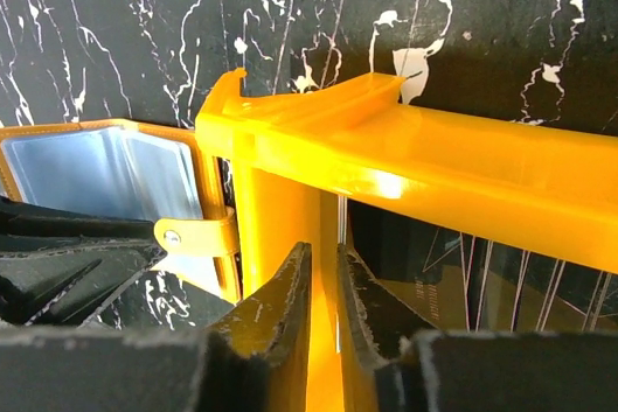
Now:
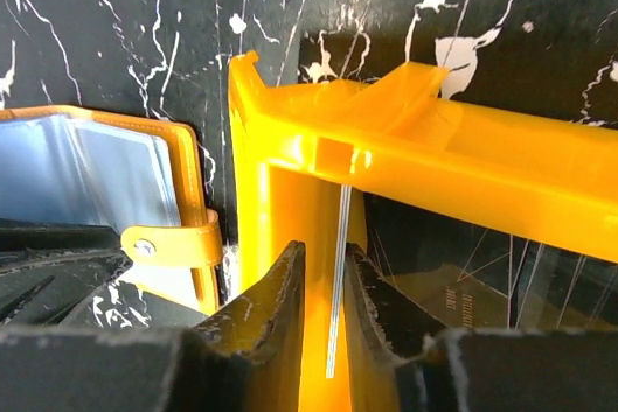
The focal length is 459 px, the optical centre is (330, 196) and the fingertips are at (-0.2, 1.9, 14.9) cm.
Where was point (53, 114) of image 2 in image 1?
[110, 126]
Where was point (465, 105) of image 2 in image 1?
[422, 110]
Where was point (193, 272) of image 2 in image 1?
[215, 261]
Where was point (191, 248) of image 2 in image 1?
[211, 238]
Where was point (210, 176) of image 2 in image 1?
[228, 177]
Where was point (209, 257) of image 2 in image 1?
[228, 247]
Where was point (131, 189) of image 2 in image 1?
[166, 188]
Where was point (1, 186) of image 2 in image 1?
[72, 185]
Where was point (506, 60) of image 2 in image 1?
[452, 66]
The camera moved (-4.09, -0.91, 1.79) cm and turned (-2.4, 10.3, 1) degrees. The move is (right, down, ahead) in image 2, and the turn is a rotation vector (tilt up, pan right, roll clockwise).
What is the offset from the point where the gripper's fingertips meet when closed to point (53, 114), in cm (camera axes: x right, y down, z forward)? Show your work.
Match in image 1: (110, 126)
Lens distortion: small
With the camera's turn undone = (110, 126) rotated by (2.4, -10.3, -1) degrees = (-6, 102)
Disparity in x = -6 − 53 = -59 px
Pixels from centre = -6 − 330 = -336 px
Depth = (focal length × move right − pixels from centre × move ahead) ÷ disparity = (459 × (-4.09) − (-336) × 1.79) ÷ (-59) = (-1877.31 − (-601.44)) ÷ (-59) = -1275.87 ÷ (-59) = 21.6 cm
Right of the camera ≈ -13.2 cm
Down from the camera ≈ -3.9 cm
Offset = (right, down, depth) − fingertips = (-13.2, -3.9, 21.6) − (-0.2, 1.9, 14.9) = (-13.0, -5.8, 6.7) cm
Between the fingers? no
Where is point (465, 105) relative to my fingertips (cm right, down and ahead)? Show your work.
Match in image 1: (422, 110)
Lens distortion: small
With the camera's turn undone = (422, 110) rotated by (2.4, -10.3, -1) degrees = (337, 91)
Disparity in x = 337 − 465 = -128 px
Pixels from centre = 337 − 330 = 7 px
Depth = (focal length × move right − pixels from centre × move ahead) ÷ disparity = (459 × (-4.09) − 7 × 1.79) ÷ (-128) = (-1877.31 − 12.53) ÷ (-128) = -1889.84 ÷ (-128) = 14.8 cm
Right of the camera = (x − centre x) × depth ÷ focal length = (465 − 330) × 14.8 ÷ 459 = 4.4 cm
Down from the camera = (y − centre y) × depth ÷ focal length = (105 − 196) × 14.8 ÷ 459 = -2.9 cm
Offset = (right, down, depth) − fingertips = (4.4, -2.9, 14.8) − (-0.2, 1.9, 14.9) = (4.6, -4.8, -0.1) cm
Between the fingers? no
